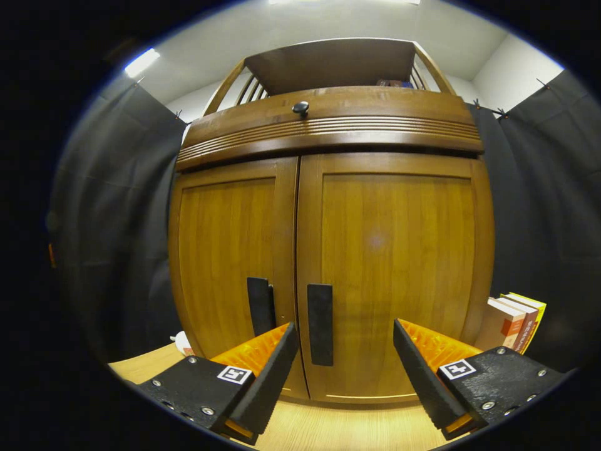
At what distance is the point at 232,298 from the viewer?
256 millimetres

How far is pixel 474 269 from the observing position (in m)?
0.170

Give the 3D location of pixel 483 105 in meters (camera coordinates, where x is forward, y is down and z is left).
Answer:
(0.548, -0.790, -0.938)

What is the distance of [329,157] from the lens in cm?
23.1

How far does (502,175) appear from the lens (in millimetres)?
479

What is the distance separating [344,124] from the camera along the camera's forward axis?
22.5 cm

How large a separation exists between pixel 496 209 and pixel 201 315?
0.949 m

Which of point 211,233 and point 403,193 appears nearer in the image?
point 403,193

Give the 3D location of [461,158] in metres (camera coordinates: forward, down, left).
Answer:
(0.182, -0.102, -0.199)

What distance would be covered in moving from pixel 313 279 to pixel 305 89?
760 millimetres

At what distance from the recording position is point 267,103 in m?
0.268

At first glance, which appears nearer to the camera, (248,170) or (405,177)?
(405,177)

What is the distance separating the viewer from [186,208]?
295mm

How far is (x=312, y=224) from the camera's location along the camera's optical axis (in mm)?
231

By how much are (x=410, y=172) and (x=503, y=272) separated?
708mm

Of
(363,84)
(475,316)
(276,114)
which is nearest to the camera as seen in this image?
(475,316)

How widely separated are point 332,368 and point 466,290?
0.218 m
